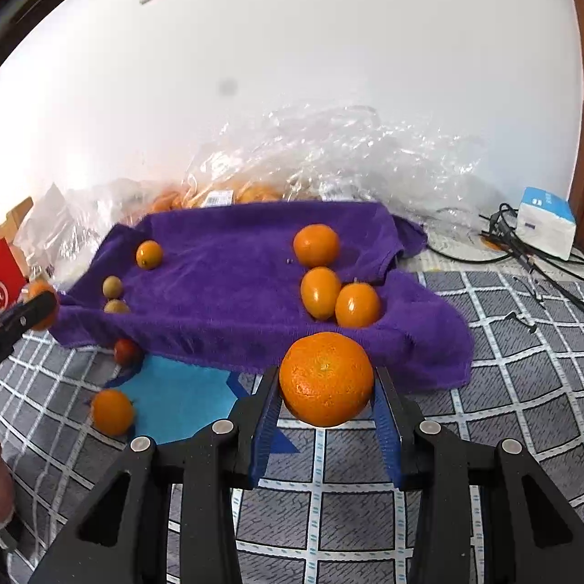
Suppose the small orange fruit @ x=357, y=304 were placed in the large round orange @ x=326, y=371's spot. Would it appear smaller in the camera image than it does now?
no
Suppose the blue-white box @ x=546, y=222 gets flicked horizontally so it leaves the picture as soon as possible. Does it go right or left?
right
